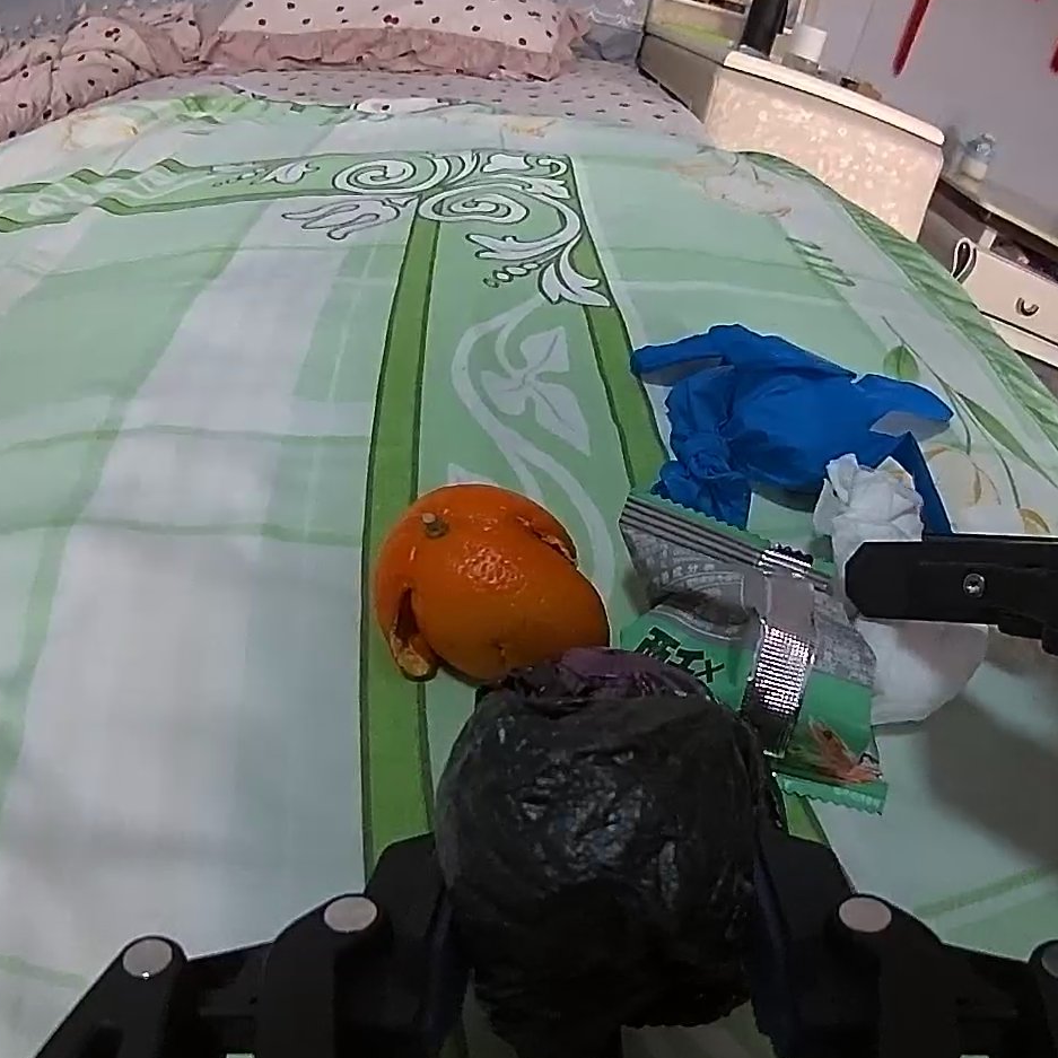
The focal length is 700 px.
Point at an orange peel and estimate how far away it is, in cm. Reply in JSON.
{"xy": [489, 586], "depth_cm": 15.1}
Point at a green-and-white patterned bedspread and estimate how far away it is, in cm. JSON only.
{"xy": [156, 417], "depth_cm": 19.7}
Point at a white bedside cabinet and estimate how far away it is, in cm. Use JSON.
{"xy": [822, 123], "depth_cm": 92.3}
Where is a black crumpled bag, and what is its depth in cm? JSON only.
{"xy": [602, 868], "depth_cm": 7.5}
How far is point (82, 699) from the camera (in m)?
0.13
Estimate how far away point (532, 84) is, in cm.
99.3
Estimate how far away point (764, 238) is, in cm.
37.9
